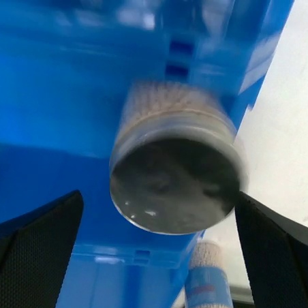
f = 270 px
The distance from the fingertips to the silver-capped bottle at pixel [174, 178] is 4.1 centimeters.
